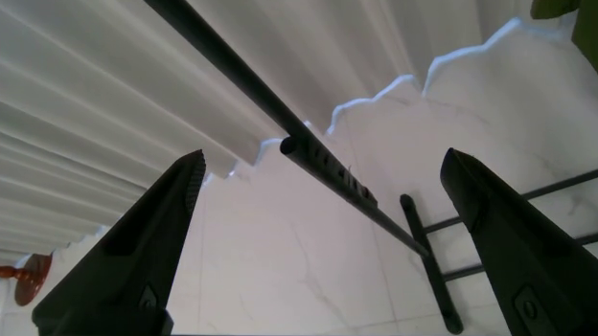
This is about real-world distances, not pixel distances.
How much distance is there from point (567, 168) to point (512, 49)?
0.477 metres

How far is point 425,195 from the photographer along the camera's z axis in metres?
1.019

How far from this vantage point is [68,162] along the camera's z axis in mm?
1317

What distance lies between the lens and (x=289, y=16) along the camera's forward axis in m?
0.946

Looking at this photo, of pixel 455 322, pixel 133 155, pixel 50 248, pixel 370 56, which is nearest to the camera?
pixel 455 322

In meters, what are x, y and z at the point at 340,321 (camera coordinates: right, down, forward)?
(0.136, 0.499, 1.003)

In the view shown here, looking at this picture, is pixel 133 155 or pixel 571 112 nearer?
pixel 571 112

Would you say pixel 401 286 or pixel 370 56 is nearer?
pixel 401 286

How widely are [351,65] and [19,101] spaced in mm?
1153

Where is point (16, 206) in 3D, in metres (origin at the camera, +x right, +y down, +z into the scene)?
(-1.472, 0.200, 1.592)

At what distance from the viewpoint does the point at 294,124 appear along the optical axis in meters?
0.359

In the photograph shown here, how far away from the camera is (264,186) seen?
4.686 ft

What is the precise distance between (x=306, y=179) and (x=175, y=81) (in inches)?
24.67

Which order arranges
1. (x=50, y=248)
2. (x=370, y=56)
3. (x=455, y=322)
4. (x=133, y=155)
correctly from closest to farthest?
(x=455, y=322), (x=370, y=56), (x=133, y=155), (x=50, y=248)

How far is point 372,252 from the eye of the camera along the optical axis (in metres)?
1.040

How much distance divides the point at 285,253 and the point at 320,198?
0.842ft

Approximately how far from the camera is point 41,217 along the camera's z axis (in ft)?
5.707

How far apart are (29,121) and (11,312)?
1.920 meters

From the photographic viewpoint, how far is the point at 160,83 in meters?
1.074

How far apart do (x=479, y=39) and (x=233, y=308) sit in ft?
4.531

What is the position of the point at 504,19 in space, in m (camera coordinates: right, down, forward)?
(0.714, -0.516, 1.064)

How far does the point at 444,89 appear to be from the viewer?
1.147m
